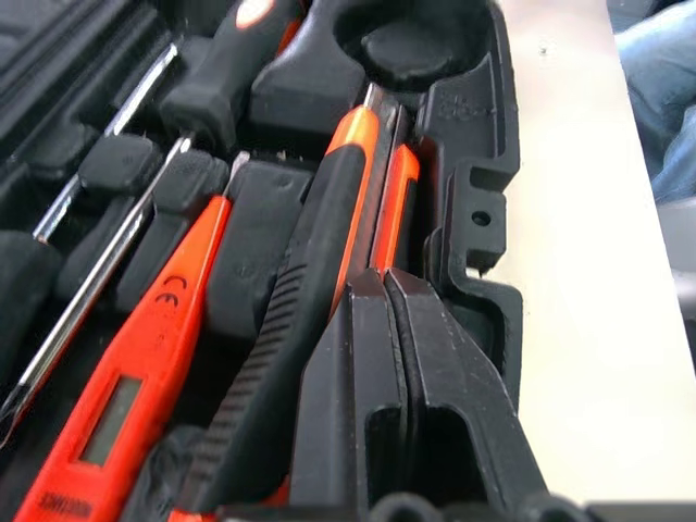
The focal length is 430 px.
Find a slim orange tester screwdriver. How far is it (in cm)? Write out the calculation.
Location: (140, 371)
Edges: (104, 351), (179, 392)
Size in pixels = √((179 - 104)² + (392 - 351)²) = 85 px
Real size ≈ 1.9 cm
Distance = focal length × real size / size in pixels = 430 × 1.9 / 85 = 9.6 cm
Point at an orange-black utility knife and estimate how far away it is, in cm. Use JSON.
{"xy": [326, 216], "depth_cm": 10.5}
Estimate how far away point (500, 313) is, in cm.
9.5
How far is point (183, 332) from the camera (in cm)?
9.7
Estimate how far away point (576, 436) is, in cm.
11.2
